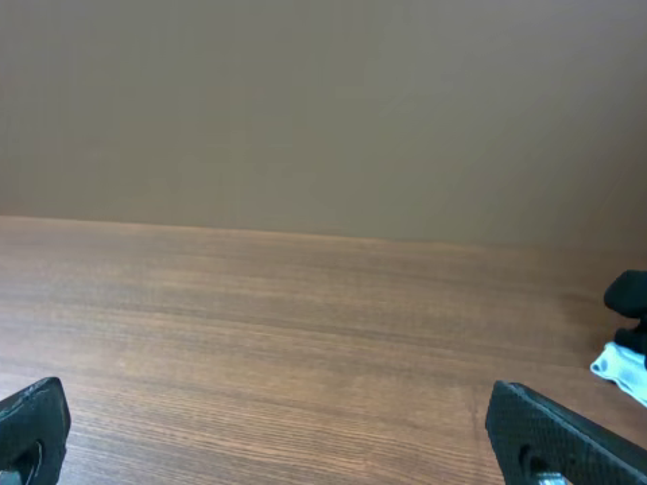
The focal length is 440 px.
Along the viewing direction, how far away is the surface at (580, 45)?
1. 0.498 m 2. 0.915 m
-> 1.
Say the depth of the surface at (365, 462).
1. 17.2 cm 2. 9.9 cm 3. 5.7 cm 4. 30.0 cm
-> 4.
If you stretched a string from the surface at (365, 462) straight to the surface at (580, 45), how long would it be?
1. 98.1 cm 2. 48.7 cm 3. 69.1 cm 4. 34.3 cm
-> 2.
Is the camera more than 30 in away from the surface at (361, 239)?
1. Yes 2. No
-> 2.
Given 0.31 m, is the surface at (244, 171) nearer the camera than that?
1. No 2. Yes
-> 1.
